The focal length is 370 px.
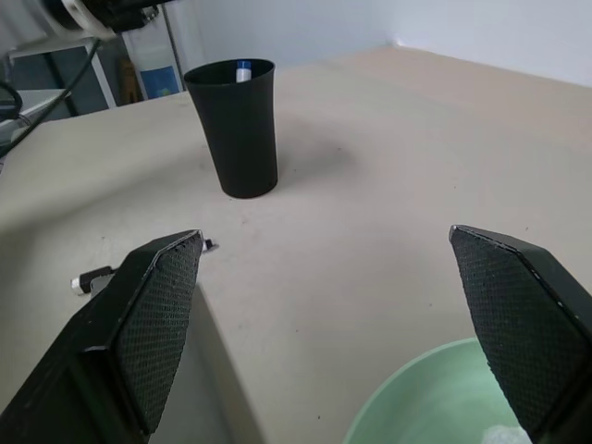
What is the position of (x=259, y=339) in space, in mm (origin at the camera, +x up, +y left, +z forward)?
(-75, 20, 232)

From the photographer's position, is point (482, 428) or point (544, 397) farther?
point (482, 428)

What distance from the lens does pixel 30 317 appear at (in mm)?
269

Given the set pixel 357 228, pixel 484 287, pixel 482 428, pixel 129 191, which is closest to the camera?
pixel 484 287

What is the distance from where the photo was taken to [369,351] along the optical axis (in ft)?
0.70

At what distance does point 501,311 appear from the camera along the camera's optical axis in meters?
0.08

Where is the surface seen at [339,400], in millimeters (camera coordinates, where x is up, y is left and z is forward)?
(-96, -25, 193)

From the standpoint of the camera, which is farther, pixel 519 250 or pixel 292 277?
pixel 292 277

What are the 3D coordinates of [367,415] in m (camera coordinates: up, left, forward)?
(-0.088, -0.034, 0.164)

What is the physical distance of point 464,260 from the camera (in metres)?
0.10

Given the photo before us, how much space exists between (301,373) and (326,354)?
0.062ft

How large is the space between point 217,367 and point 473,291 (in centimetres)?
16.9

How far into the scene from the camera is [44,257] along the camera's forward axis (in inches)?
12.85

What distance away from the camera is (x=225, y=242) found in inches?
12.47

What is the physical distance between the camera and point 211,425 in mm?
189

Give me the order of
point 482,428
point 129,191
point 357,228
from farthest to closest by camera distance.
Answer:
point 129,191 → point 357,228 → point 482,428

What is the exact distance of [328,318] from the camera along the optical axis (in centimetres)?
23.9

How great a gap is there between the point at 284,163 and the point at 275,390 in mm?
274

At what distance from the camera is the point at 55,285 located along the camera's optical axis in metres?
0.29

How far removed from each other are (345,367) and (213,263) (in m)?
0.14

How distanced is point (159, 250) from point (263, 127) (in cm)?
27.4

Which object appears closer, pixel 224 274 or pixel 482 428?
pixel 482 428
